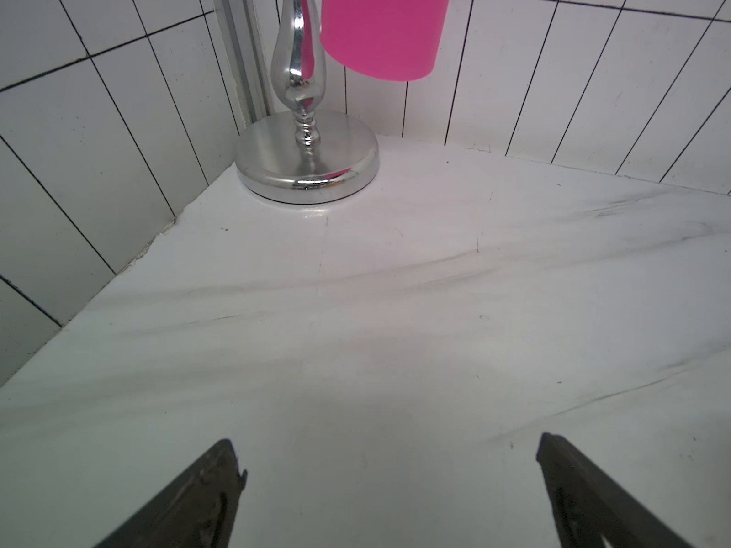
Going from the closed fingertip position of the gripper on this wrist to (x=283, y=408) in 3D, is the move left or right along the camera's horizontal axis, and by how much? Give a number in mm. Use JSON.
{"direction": "left", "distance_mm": 48}

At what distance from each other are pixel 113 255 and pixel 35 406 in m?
0.138

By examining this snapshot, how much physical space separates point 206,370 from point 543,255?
260mm

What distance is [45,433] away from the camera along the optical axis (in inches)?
6.36

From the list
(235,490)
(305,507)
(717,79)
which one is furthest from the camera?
(717,79)

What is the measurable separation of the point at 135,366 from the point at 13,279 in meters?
0.115

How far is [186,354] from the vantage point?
0.189 meters

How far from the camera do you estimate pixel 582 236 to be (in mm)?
267

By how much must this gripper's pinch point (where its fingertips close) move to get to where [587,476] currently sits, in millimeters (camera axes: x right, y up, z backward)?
(49, 5, 24)

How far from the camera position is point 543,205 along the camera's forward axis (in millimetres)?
295

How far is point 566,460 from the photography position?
0.256 feet

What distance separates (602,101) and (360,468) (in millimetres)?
403

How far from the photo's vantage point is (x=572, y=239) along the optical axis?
0.264m

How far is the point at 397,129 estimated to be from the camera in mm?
391

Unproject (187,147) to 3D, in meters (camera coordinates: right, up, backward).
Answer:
(-0.186, 0.124, -0.330)

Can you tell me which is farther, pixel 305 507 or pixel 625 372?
pixel 625 372

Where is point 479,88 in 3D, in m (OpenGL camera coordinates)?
(0.130, 0.197, -0.344)

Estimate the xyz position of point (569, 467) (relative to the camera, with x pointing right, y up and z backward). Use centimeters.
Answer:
(5.2, -4.6, -7.6)

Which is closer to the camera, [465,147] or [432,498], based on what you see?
[432,498]

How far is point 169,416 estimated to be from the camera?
0.545 feet

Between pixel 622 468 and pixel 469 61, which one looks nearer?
pixel 622 468

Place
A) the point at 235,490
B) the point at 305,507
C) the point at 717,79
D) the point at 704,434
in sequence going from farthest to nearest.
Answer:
1. the point at 717,79
2. the point at 704,434
3. the point at 305,507
4. the point at 235,490

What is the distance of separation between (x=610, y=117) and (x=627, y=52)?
5.6 cm

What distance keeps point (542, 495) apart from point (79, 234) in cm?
35.0

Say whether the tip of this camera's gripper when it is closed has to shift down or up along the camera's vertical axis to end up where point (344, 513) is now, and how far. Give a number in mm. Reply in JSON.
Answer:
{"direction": "down", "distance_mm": 53}

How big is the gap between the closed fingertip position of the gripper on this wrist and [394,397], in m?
0.083

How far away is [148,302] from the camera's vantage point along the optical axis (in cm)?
21.5
